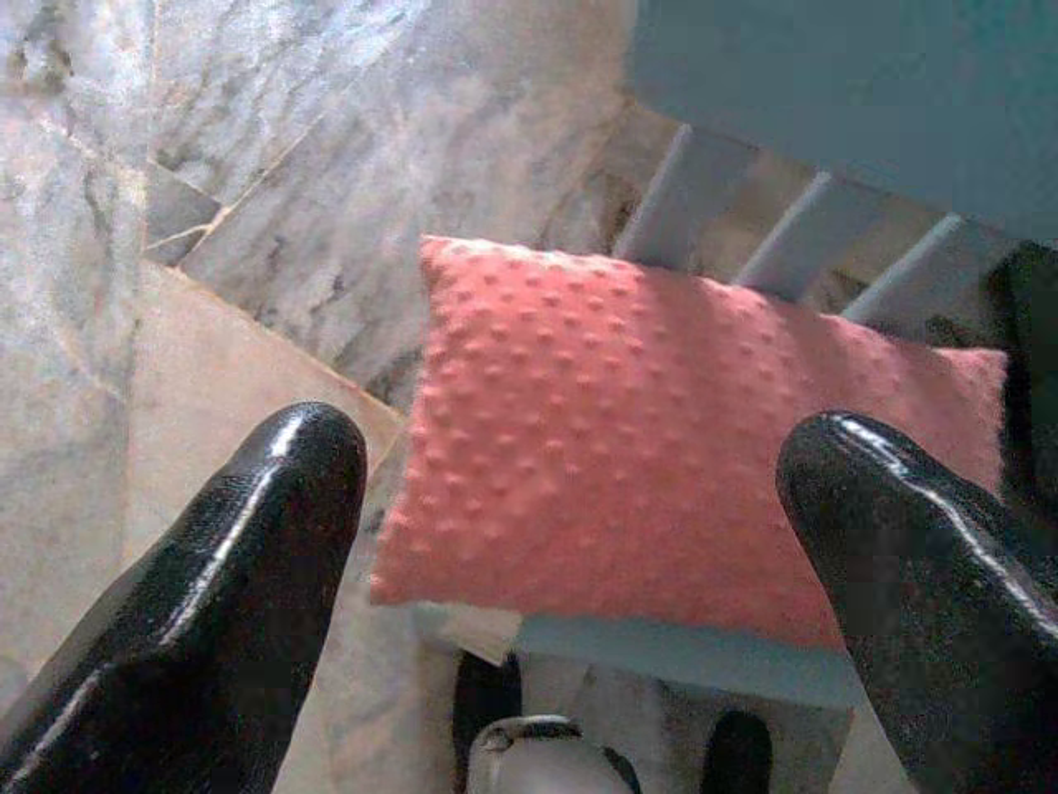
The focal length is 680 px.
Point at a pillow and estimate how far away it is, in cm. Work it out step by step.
Pixel: (660, 449)
Endpoints: (673, 622), (719, 283)
Span in pixels = sqrt((719 - 673)**2 + (622 - 283)**2) = 342 px
Physical span ~ 21.2 cm
Depth = focal length * physical span / span in pixels = 680 * 21.2 / 342 = 42.2 cm
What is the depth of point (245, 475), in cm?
7.7
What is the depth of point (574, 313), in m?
0.41
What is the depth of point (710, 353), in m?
0.41
